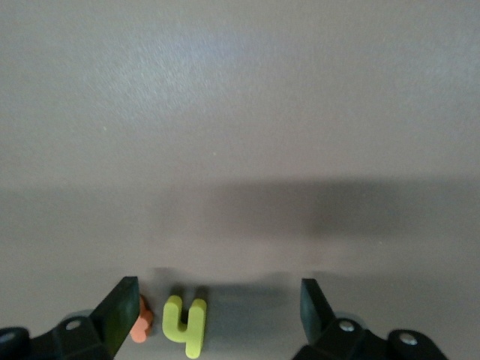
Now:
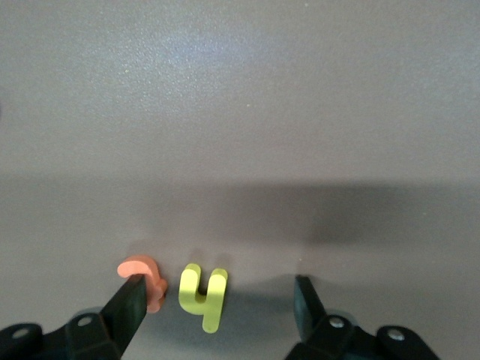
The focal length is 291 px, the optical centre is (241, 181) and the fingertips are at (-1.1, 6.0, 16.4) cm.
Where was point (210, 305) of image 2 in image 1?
[191, 333]
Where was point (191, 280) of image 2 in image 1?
[173, 312]
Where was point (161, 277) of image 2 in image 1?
[147, 307]
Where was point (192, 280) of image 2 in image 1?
[173, 312]
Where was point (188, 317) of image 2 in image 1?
[172, 345]
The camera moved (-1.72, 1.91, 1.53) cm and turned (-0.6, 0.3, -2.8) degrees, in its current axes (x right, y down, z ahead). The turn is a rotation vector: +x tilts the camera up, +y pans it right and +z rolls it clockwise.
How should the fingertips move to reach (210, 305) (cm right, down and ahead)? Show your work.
Same point in image 1: (191, 333)
Lens distortion: small
Without the rotation = (191, 333) rotated by (0.6, -0.3, 2.8) degrees = (182, 327)
Disparity in x = 182 − 210 = -28 px
Pixels from centre = 182 − 241 = -59 px
Depth = (focal length × move right − pixels from centre × move ahead) ÷ disparity = (291 × (-1.72) − (-59) × 1.53) ÷ (-28) = (-500.52 − (-90.27)) ÷ (-28) = -410.25 ÷ (-28) = 14.7 cm
Right of the camera = (x − centre x) × depth ÷ focal length = (210 − 241) × 14.7 ÷ 291 = -1.6 cm
Down from the camera = (y − centre y) × depth ÷ focal length = (305 − 181) × 14.7 ÷ 291 = 6.3 cm
Offset = (right, down, depth) − fingertips = (-1.6, 6.3, 14.7) − (-1.1, 6.0, 16.4) = (-0.5, 0.3, -1.7) cm
Between the fingers? yes
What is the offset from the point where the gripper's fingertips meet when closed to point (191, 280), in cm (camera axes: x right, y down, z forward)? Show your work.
Same point in image 1: (173, 312)
Lens distortion: small
Without the rotation = (173, 312) rotated by (0.6, -0.3, 2.8) degrees = (165, 305)
Disparity in x = 165 − 191 = -26 px
Pixels from centre = 165 − 241 = -76 px
Depth = (focal length × move right − pixels from centre × move ahead) ÷ disparity = (291 × (-1.72) − (-76) × 1.53) ÷ (-26) = (-500.52 − (-116.28)) ÷ (-26) = -384.24 ÷ (-26) = 14.8 cm
Right of the camera = (x − centre x) × depth ÷ focal length = (191 − 241) × 14.8 ÷ 291 = -2.5 cm
Down from the camera = (y − centre y) × depth ÷ focal length = (280 − 181) × 14.8 ÷ 291 = 5.0 cm
Offset = (right, down, depth) − fingertips = (-2.5, 5.0, 14.8) − (-1.1, 6.0, 16.4) = (-1.4, -1.0, -1.6) cm
Between the fingers? maybe
